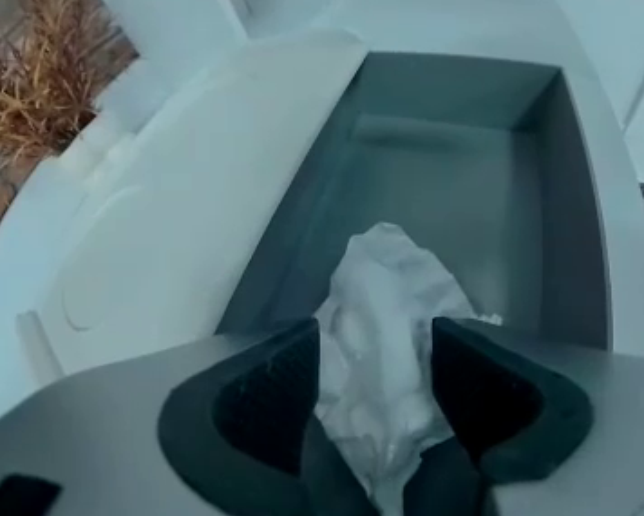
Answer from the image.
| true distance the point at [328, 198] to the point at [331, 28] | 30.0 cm |
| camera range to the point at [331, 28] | 29.2 cm |
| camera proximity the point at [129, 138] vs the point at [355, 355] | the point at [355, 355] |
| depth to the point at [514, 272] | 11.8 cm |
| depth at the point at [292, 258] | 16.0 cm |
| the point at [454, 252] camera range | 13.2 cm |
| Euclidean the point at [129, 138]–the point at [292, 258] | 28.4 cm |
